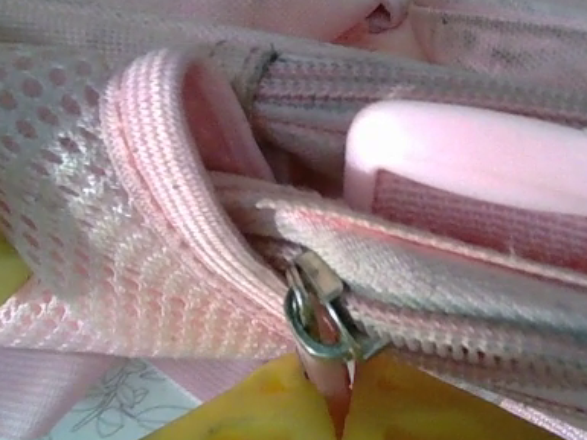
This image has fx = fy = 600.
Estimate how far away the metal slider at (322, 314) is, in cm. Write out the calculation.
Physical size ~ 1.4 cm
Endpoints: (290, 267), (352, 359)
Apparent size = sqrt((352 - 290)**2 + (359 - 267)**2) = 111 px
Distance = focal length * physical size / apparent size = 600 * 1.4 / 111 = 7.6 cm
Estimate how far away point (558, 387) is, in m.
0.074
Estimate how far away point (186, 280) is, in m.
0.081
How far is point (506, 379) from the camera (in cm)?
7.4
